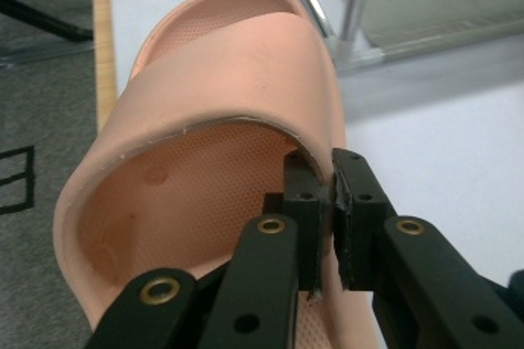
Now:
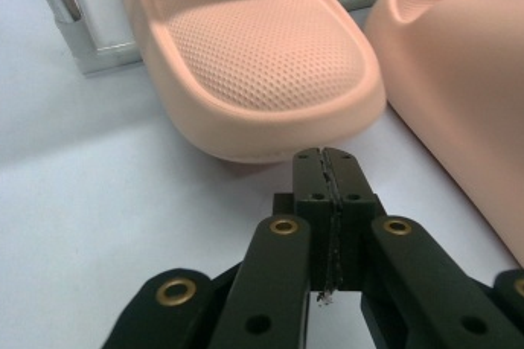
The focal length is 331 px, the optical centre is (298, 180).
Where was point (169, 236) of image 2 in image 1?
[414, 197]
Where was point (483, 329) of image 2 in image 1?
on the gripper
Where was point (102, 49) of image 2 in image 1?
[353, 58]
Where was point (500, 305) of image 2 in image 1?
on the gripper
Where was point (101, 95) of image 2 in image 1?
[349, 90]
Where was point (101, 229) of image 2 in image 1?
hidden
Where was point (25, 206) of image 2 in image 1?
hidden
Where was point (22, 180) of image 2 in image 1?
hidden
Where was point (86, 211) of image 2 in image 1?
hidden
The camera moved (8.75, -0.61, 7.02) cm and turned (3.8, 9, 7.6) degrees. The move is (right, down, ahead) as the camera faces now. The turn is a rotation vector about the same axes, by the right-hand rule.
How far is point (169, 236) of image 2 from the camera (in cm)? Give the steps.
In image 1: (414, 197)
Lens distortion: small
With the camera's turn undone = (414, 197) rotated by (-3.8, -9, -7.6) degrees = (361, 206)
Parallax in x = 361 − 169 = 192 px
Pixels from centre = 361 − 298 = 63 px
Depth = (focal length × move right − pixels from centre × move ahead) ÷ parallax = (331 × 8.75 − 63 × 7.02) ÷ 192 = (2896.25 − 442.26) ÷ 192 = 2453.99 ÷ 192 = 12.8 cm
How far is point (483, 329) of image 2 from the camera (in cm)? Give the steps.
In image 1: it moves with the camera, so can't triangulate
Depth by eye ≈ 5.0 cm
